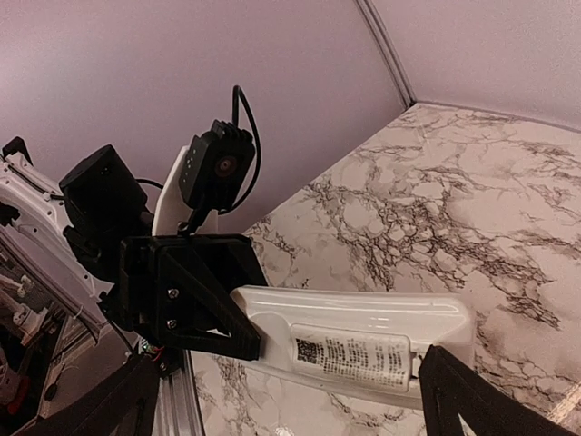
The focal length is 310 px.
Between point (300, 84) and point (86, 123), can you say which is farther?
point (300, 84)

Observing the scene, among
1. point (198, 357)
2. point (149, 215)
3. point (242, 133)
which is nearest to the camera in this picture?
point (242, 133)

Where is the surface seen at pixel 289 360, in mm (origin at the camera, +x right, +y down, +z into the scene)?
(3, 68, 137)

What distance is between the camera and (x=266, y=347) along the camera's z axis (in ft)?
0.481

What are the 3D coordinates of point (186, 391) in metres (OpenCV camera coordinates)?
(-0.142, 0.258, 0.396)

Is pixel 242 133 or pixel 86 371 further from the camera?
pixel 86 371

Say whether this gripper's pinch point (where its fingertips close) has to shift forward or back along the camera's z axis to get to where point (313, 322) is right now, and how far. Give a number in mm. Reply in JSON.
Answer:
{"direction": "forward", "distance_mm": 35}

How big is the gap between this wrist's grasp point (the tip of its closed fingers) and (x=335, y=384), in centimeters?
4.1

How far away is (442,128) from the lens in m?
0.556

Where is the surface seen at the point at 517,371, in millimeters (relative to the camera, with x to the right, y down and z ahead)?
(211, 140, 203)

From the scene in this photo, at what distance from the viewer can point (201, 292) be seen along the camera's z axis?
0.163 m

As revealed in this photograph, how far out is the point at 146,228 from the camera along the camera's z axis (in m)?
0.242

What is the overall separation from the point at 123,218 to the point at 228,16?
0.530 m

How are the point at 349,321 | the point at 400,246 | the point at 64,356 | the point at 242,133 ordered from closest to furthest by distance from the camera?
the point at 349,321 < the point at 242,133 < the point at 400,246 < the point at 64,356

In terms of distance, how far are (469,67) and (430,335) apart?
632 mm

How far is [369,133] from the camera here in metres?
0.772

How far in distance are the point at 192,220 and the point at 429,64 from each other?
672mm

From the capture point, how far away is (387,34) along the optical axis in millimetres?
664

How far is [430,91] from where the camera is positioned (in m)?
0.673

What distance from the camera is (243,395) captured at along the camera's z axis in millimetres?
347

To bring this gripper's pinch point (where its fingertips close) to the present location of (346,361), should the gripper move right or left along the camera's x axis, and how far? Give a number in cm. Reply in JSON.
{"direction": "right", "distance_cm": 2.3}

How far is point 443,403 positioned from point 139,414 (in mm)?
97

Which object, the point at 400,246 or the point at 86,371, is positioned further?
the point at 86,371

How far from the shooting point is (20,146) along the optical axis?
322 mm

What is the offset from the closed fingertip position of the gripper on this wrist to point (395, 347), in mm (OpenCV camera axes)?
(38, -3, 8)

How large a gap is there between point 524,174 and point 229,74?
575mm

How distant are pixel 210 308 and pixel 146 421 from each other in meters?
0.082
